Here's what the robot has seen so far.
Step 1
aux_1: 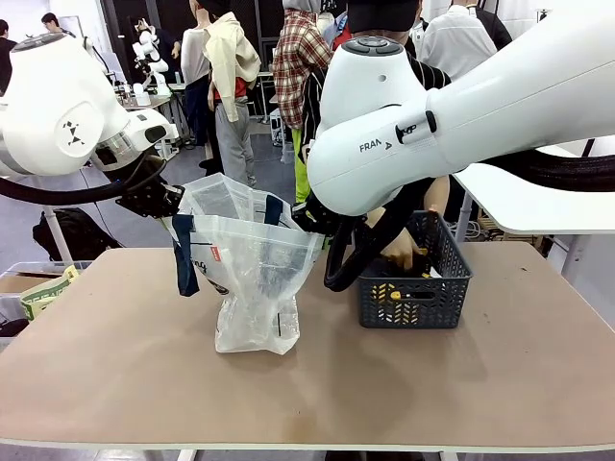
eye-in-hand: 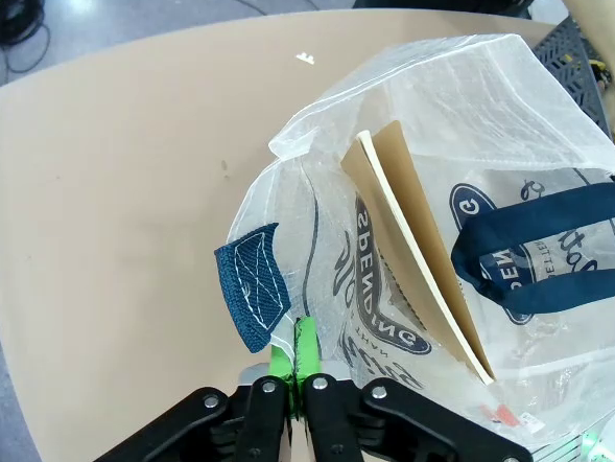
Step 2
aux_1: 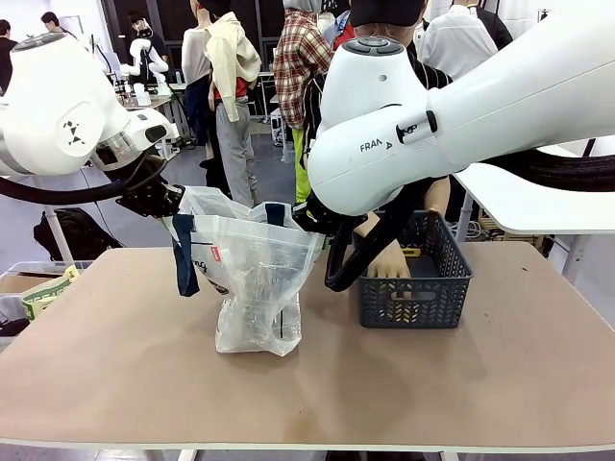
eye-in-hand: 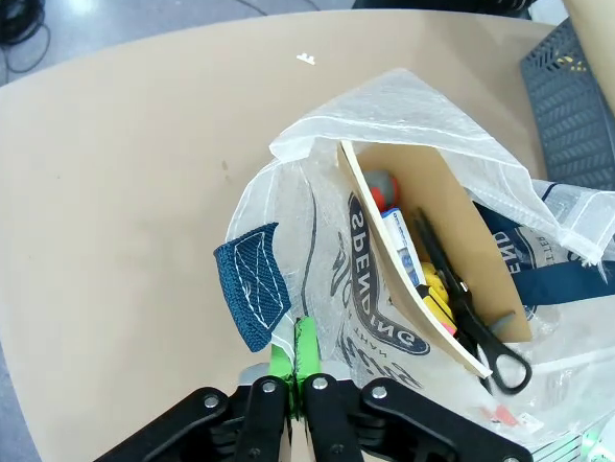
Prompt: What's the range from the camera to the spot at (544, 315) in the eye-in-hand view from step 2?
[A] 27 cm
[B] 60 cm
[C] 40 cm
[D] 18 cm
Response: A

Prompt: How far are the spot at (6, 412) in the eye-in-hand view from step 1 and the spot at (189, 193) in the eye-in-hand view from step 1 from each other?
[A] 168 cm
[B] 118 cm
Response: A

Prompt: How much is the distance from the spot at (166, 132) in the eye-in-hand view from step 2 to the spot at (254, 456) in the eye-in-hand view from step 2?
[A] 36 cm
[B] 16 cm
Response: A

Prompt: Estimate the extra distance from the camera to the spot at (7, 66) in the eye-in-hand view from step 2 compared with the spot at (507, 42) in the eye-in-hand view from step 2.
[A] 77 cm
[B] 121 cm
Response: A

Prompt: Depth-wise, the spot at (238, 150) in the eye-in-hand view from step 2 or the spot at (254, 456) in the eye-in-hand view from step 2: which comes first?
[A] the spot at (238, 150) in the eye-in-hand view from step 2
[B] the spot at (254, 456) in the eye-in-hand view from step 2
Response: B

